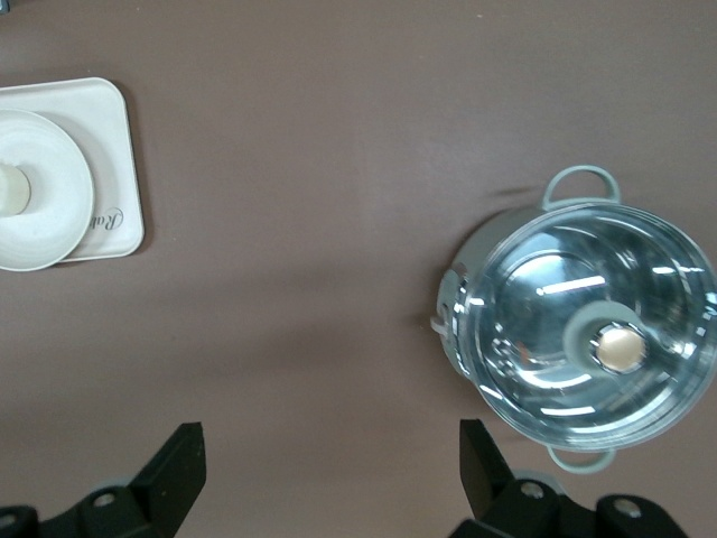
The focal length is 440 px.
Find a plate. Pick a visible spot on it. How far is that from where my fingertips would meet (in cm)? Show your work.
Where the fingertips would meet: at (332, 428), depth ≈ 16.4 cm
Plate: at (46, 232), depth ≈ 55.7 cm
Ahead = object depth - fingertip depth = 55.7 - 16.4 = 39.3 cm
Right of the fingertips ≈ -39.7 cm
Down from the fingertips ≈ -10.9 cm
Straight-line distance = √(ahead² + right² + down²) = √(39.3² + (-39.7)² + (-10.9)²) = 56.9 cm
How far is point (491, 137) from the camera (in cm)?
51.9
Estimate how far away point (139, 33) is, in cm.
52.6
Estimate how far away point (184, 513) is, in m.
0.13
